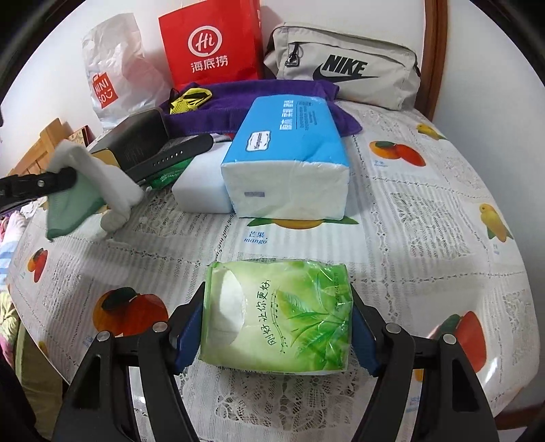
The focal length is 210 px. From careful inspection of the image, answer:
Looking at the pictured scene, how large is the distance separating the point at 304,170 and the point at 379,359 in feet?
0.376

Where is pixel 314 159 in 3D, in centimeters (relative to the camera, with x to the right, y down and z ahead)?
(2.4, -4.6, 12.9)

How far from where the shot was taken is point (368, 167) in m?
0.212

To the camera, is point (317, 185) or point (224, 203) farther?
point (224, 203)

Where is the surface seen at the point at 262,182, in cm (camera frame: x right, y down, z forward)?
(-1.0, -3.4, 14.3)

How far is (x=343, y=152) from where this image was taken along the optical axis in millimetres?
135

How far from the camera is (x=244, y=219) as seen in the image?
0.565 feet

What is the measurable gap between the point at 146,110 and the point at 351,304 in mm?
362

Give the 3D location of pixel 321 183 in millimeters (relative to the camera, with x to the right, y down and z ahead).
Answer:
(30, -33, 138)

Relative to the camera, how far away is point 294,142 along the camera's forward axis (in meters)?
0.137

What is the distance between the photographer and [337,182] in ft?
0.446

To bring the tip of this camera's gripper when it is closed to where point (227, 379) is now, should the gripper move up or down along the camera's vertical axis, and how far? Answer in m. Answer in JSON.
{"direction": "down", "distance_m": 0.049}

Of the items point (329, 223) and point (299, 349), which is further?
point (329, 223)

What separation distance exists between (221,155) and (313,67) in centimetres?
33.6

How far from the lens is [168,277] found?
0.140 metres

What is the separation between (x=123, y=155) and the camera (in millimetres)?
196

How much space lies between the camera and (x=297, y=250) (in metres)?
0.151

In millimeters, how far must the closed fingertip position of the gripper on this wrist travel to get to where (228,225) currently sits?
70

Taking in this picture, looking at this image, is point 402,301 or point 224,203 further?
point 224,203

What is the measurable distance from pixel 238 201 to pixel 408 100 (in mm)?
505

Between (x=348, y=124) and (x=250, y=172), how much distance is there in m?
0.195

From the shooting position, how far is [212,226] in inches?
6.65

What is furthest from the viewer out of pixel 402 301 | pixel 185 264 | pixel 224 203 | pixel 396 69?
pixel 396 69

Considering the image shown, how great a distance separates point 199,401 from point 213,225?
134 mm

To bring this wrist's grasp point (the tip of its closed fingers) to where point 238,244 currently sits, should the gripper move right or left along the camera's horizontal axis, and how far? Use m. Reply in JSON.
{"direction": "left", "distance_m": 0.030}

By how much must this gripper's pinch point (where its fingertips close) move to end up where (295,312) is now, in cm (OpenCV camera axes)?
(0.7, 0.1, -3.8)

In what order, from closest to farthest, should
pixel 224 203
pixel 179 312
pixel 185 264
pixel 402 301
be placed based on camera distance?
pixel 179 312, pixel 402 301, pixel 185 264, pixel 224 203
